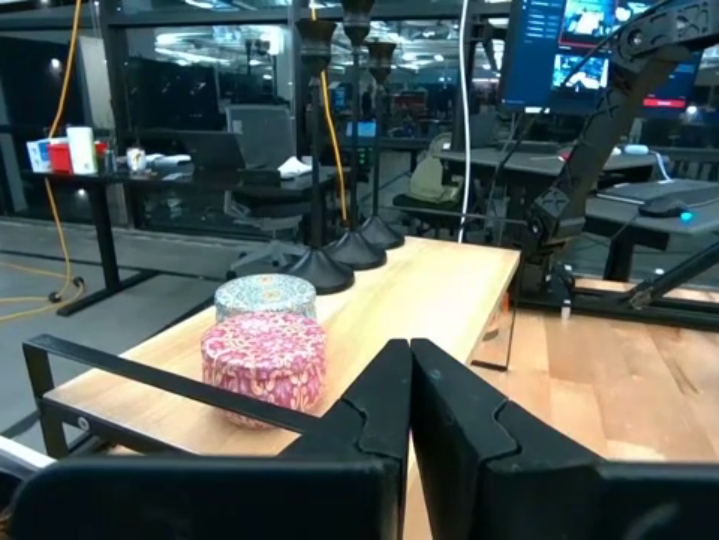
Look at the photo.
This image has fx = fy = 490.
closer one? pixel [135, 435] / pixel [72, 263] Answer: Pixel [135, 435].
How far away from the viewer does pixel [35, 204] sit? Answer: 3.99 m.
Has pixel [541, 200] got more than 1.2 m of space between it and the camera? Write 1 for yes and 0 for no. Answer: 0
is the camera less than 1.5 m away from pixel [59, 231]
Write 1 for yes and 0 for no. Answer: 0
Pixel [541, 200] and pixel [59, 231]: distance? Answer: 3.99 m.
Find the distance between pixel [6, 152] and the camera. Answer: 3.88 m.
